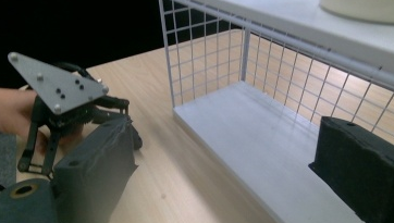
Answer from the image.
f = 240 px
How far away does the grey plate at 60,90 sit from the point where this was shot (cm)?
Somewhere near 25 centimeters.

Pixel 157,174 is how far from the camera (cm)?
Looks like 31 centimeters.

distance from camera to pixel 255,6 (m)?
About 0.18 meters.

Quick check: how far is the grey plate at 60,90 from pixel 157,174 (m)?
Somewhere around 0.15 meters.

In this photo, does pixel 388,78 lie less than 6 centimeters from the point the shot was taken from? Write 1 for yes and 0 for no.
0

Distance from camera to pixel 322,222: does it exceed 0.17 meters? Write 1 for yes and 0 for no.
1

